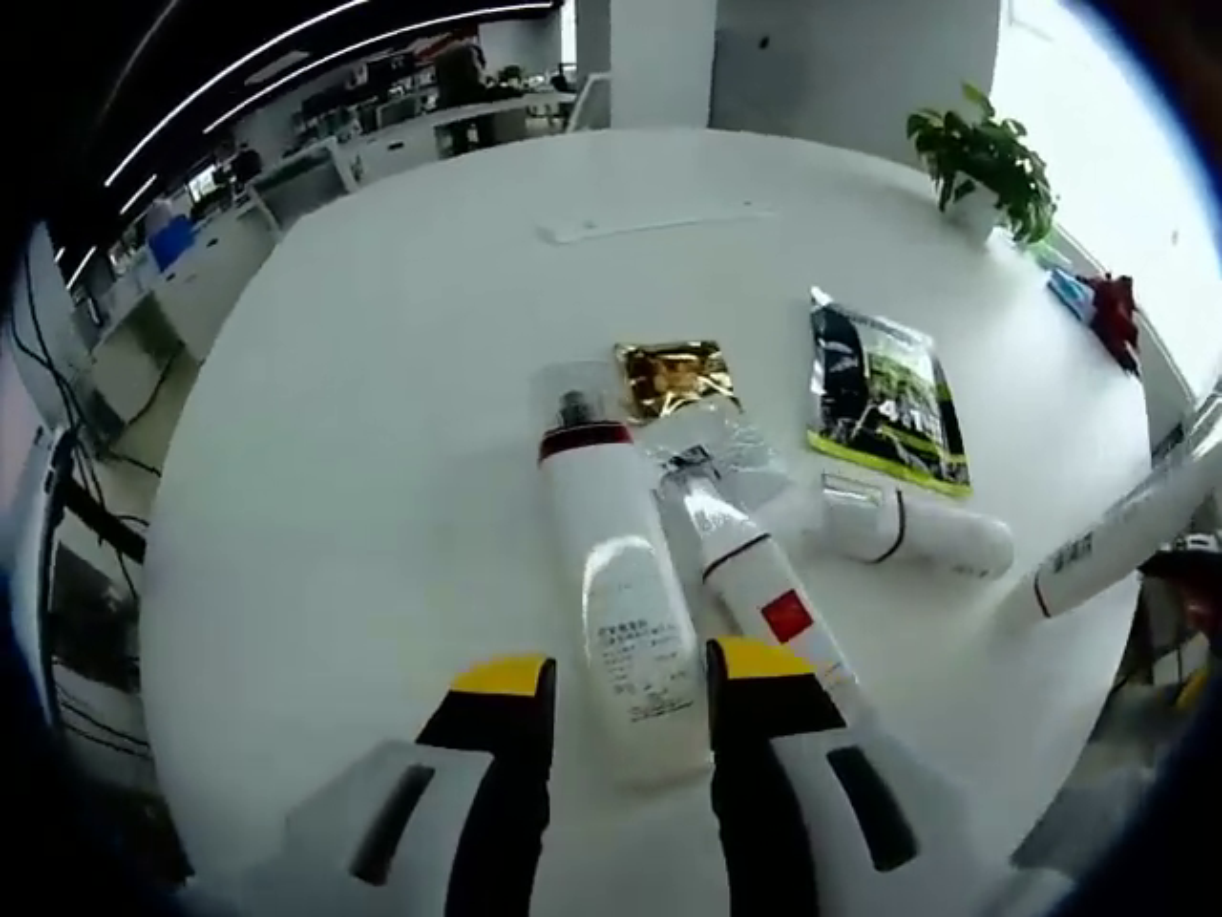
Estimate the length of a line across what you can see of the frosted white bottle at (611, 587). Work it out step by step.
Physical span: about 3.5 cm
Edges: (573, 597), (675, 572)
Apparent span = sqrt((675 - 573)^2 + (597 - 572)^2) = 105 px
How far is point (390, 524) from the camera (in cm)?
17.6
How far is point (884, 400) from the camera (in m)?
0.212
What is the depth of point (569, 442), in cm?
15.8
